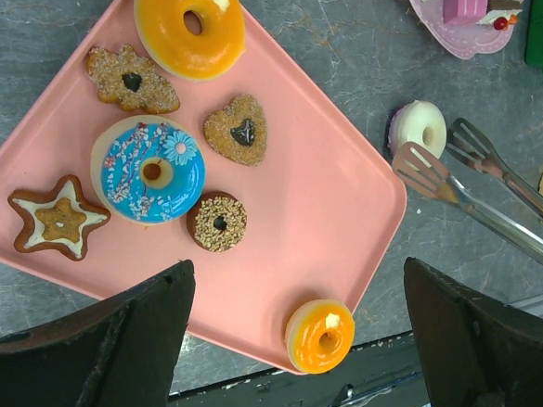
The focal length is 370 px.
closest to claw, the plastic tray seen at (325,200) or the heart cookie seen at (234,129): The heart cookie.
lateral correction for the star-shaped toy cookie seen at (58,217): Left.
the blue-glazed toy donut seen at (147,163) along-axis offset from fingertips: 9.6 centimetres.
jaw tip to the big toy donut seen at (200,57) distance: 15.6 centimetres.
